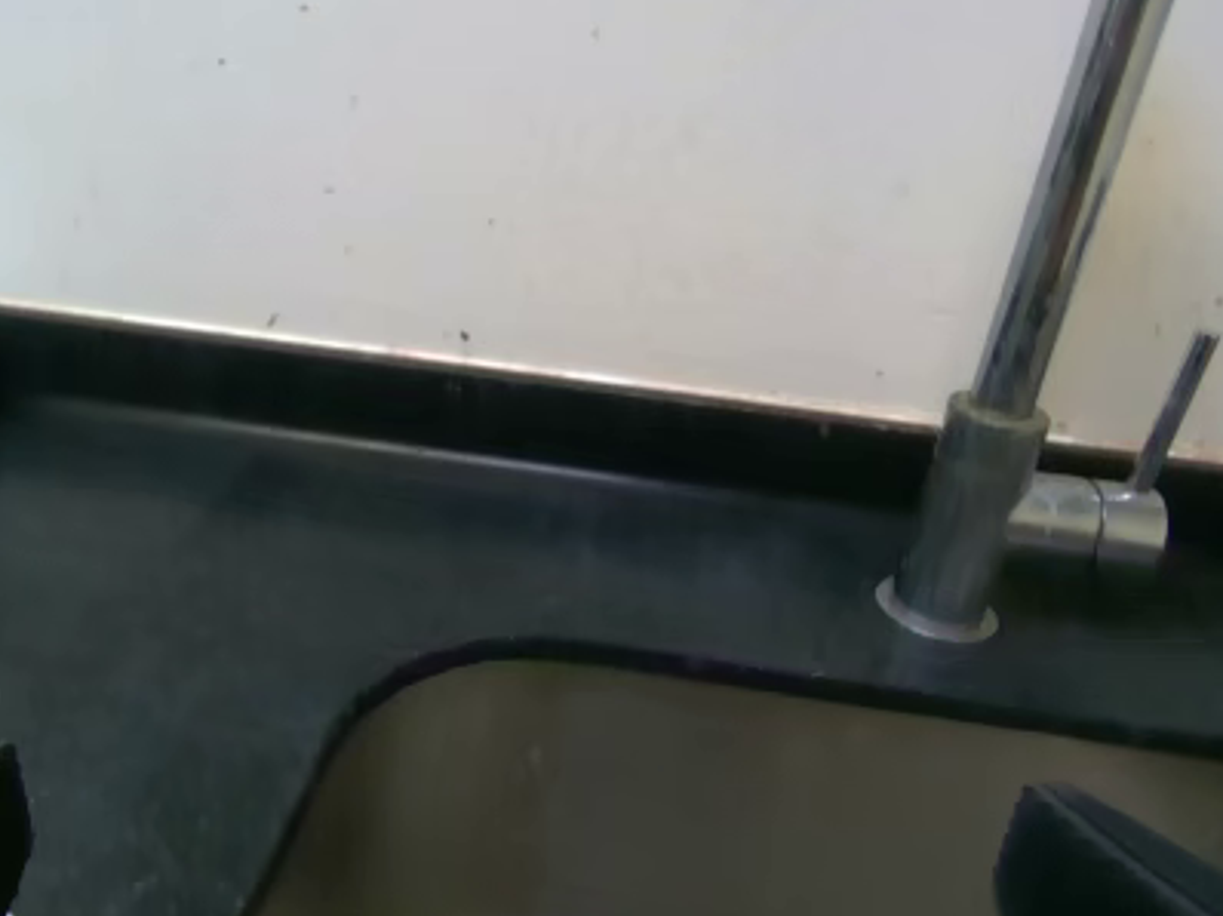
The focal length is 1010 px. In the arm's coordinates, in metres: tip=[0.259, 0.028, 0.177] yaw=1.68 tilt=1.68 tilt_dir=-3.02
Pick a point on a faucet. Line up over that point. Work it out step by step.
Faucet: pixel (997, 508)
Where the gripper would land: below the image
Error right in the image ≈ 0.157 m
Error up in the image ≈ 0.242 m
Image right, in the arm's axes = (cos(yaw), sin(yaw)) = (cos(1.68), sin(1.68)) = (-0.109, 0.994)
Image up, in the arm's axes = (-sin(yaw), cos(yaw)) = (-0.994, -0.109)
Move = error right * image right + error up * image up = 0.157 * (-0.109, 0.994) + 0.242 * (-0.994, -0.109) = (-0.258, 0.130) m
Target = tip + move = (0.259, 0.028) + (-0.258, 0.130) = (0.001, 0.158) m
Distance to move = sqrt((-0.258)^2 + 0.130^2) = 0.289 m
Lined up before moving (within 0.02 m)? 0.289 >= 0.02, so no
